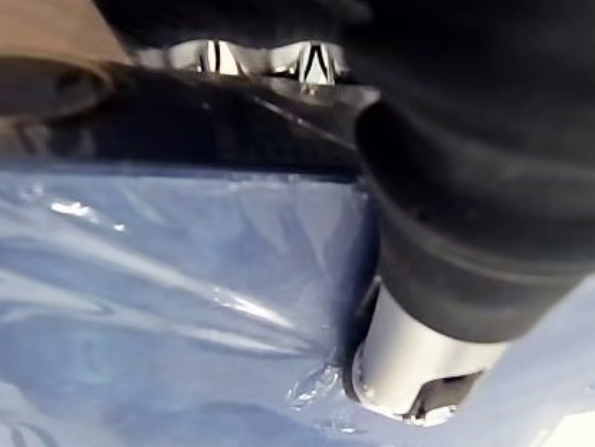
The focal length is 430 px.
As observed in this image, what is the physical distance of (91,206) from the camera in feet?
0.244

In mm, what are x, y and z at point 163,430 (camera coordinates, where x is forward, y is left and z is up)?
(125, 39, -60)

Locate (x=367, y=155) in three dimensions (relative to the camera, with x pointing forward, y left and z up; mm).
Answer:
(66, -11, 10)

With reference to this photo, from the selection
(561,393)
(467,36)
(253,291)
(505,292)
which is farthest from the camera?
(561,393)

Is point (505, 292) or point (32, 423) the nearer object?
point (505, 292)

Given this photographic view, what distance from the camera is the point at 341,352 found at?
108 mm

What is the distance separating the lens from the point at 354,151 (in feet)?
0.261

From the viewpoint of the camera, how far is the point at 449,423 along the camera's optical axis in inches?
6.06

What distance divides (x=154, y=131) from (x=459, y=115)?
50 millimetres

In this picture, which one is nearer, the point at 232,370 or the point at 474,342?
the point at 474,342

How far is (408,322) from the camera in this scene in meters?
0.078

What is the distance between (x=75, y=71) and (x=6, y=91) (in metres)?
0.016

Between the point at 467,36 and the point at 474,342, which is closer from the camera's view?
the point at 467,36

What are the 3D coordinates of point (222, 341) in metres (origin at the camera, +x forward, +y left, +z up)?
(0.098, 0.017, -0.027)

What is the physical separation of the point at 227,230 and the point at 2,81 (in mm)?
59

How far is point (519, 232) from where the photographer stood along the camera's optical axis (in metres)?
0.059

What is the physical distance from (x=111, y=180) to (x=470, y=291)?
61mm

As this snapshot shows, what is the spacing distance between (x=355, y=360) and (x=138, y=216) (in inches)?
2.39

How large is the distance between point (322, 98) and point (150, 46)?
0.031 meters

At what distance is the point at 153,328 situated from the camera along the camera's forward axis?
0.091 metres

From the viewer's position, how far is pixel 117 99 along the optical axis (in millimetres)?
82

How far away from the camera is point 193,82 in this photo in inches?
3.21

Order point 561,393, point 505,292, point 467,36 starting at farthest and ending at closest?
point 561,393 > point 505,292 > point 467,36
